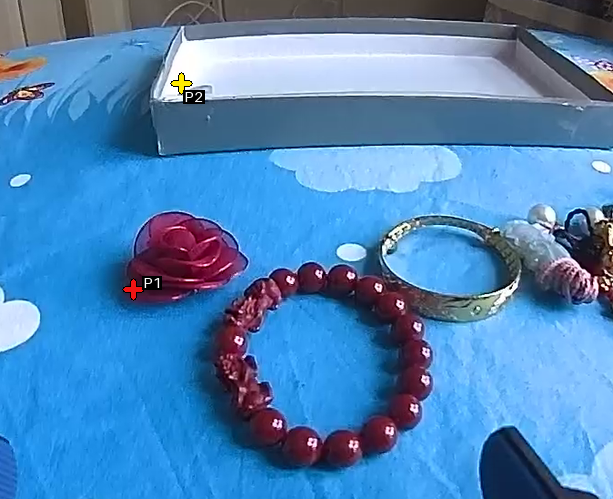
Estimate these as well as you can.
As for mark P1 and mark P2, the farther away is mark P2.
